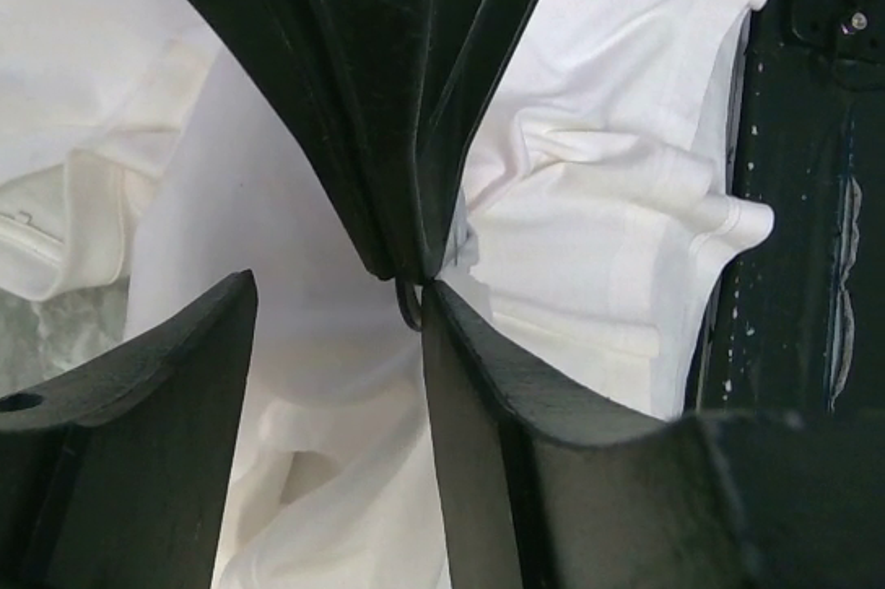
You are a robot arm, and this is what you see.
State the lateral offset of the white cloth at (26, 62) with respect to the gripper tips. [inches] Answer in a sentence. To be in line with the white cloth at (26, 62), the fingertips should slide 5.5 in to the left.
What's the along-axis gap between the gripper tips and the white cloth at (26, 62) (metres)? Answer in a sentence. The remaining forward travel before the fingers are even with the white cloth at (26, 62) is 0.141 m.
